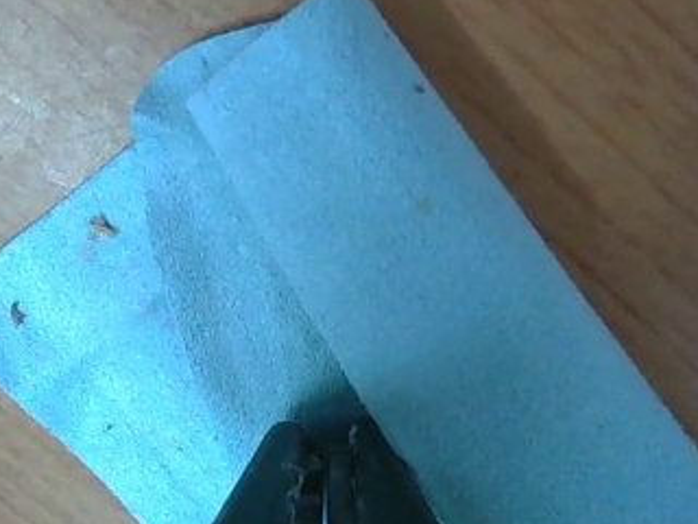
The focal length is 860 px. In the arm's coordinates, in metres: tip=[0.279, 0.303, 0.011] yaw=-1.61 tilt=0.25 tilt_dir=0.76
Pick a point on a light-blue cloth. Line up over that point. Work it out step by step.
Light-blue cloth: at (321, 241)
Spot straight below the gripper: (328, 445)
Error right in the picture ≈ 0.001 m
Error up in the picture ≈ 0.028 m
Picture right, in the arm's axes = (cos(yaw), sin(yaw)) = (cos(-1.61), sin(-1.61)) = (-0.039, -0.999)
Picture up, in the arm's axes = (-sin(yaw), cos(yaw)) = (0.999, -0.039)
Move = error right × picture right + error up × picture up = 0.001 × (-0.039, -0.999) + 0.028 × (0.999, -0.039) = (0.028, -0.002) m
Goal = tip + move = (0.279, 0.303) + (0.028, -0.002) = (0.307, 0.301) m
Distance to move = √(0.028² + (-0.002)²) = 0.028 m
Lined up already (within 0.02 m)? 0.028 ≥ 0.02, so no
